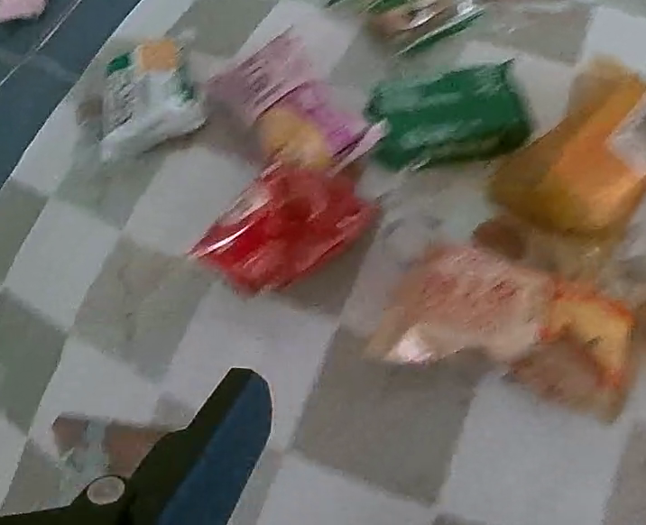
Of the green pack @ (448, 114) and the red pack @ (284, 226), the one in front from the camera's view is the red pack.
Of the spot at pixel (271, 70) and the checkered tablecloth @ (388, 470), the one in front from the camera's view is the checkered tablecloth @ (388, 470).
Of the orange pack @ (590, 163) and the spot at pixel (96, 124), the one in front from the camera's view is the orange pack @ (590, 163).
